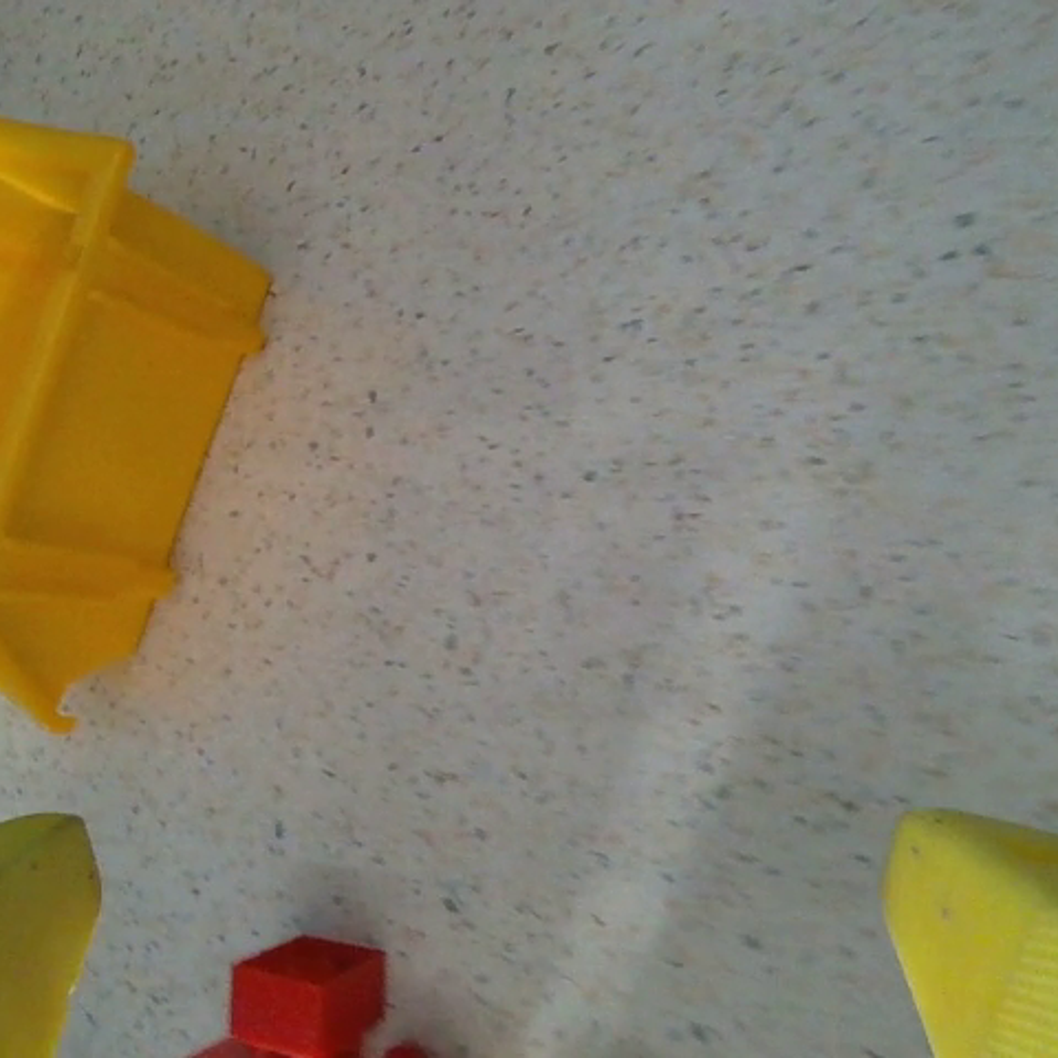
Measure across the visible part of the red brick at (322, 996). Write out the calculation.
Physical size: about 4.2 cm
Edge pixels: (232, 996), (384, 996)
Apparent size = 384 - 232 = 152 px
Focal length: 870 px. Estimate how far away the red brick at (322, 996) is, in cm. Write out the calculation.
Depth = focal length * physical size / apparent size = 870 * 4.2 / 152 = 24.0 cm
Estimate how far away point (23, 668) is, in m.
0.271
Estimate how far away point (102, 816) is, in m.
0.309
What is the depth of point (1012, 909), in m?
0.073
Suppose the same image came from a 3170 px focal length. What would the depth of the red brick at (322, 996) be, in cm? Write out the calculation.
Depth = focal length * physical size / apparent size = 3170 * 4.2 / 152 = 87.6 cm
